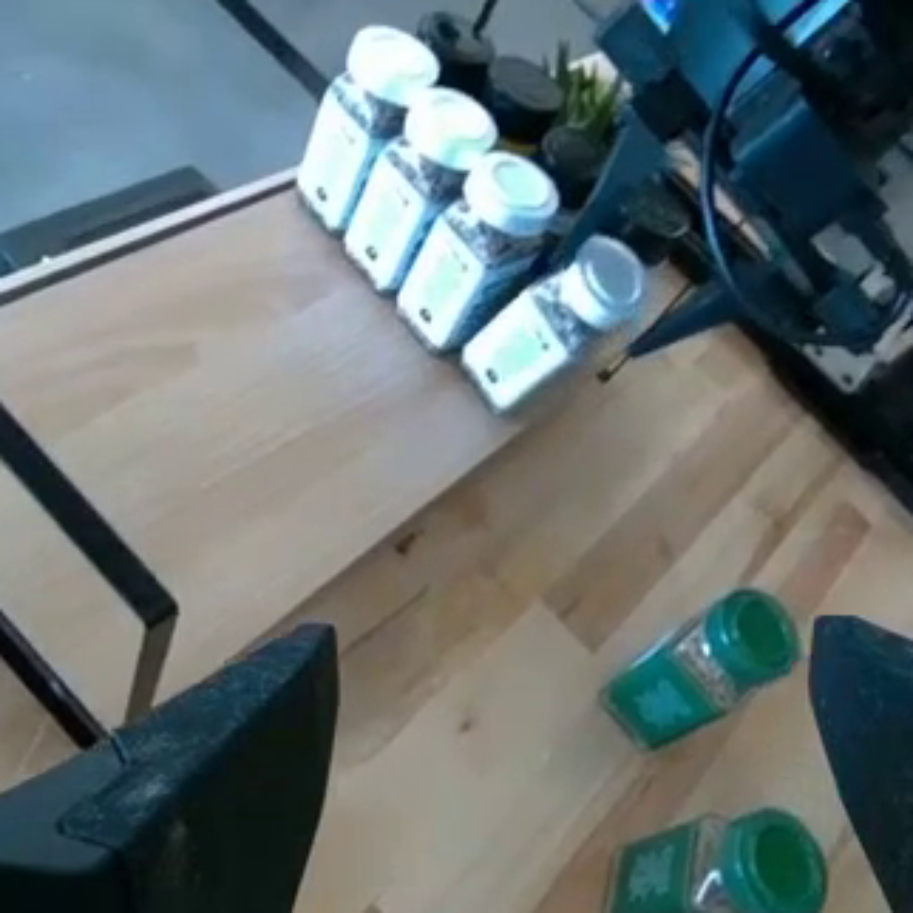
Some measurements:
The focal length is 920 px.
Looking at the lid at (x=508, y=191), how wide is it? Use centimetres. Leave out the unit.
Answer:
4.4
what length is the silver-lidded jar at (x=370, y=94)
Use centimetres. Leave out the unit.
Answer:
10.8
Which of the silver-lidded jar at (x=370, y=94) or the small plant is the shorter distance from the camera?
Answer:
silver-lidded jar
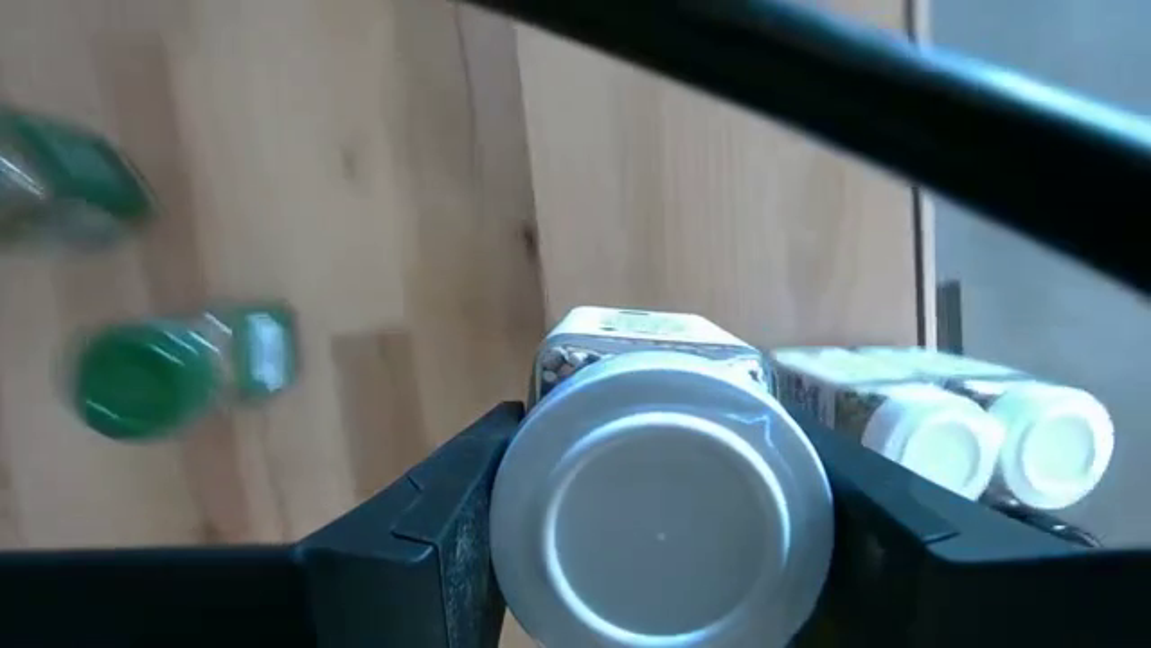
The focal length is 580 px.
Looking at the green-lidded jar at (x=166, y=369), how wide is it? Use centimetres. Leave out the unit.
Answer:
3.9
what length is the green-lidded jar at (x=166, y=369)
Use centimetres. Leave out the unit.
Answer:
9.9
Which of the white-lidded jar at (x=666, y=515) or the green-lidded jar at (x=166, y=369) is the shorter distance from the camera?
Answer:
white-lidded jar
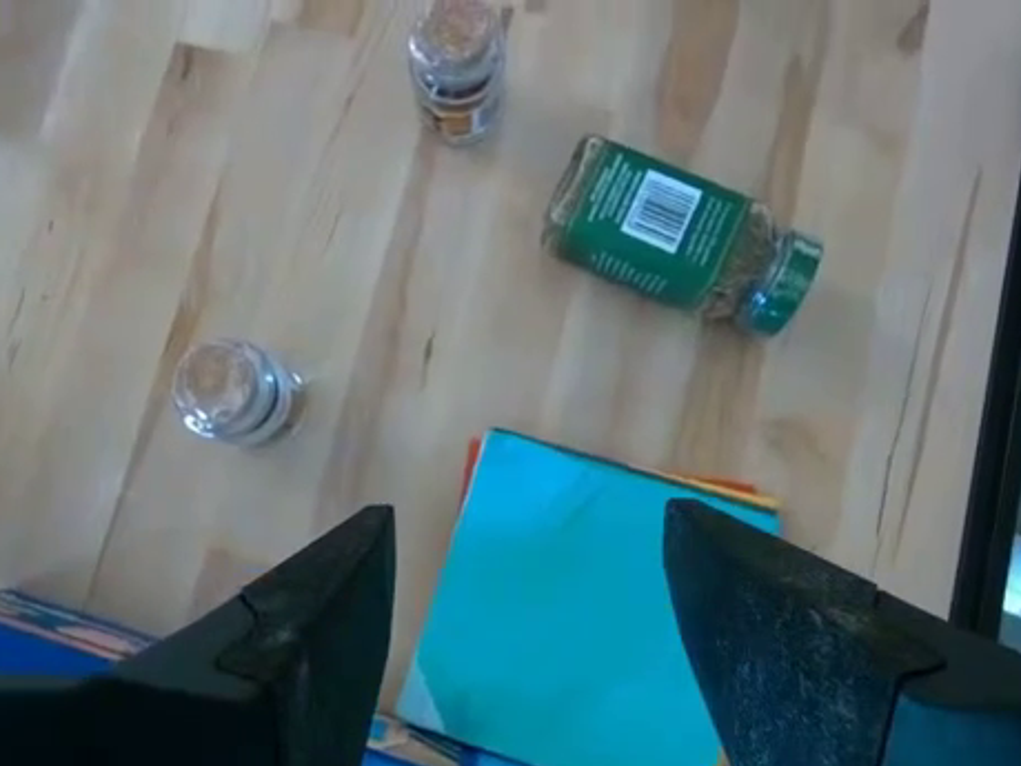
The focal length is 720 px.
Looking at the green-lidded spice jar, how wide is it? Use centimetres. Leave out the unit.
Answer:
5.0
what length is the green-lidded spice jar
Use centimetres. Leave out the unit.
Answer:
10.7
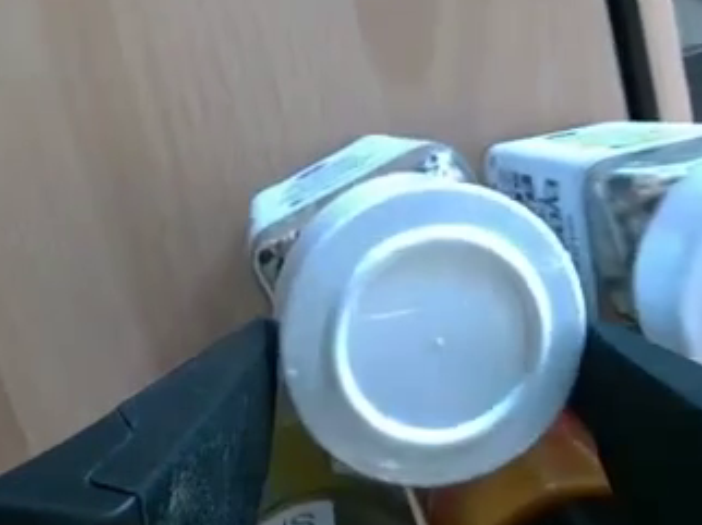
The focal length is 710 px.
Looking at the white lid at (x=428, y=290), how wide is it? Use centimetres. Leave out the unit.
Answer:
4.4
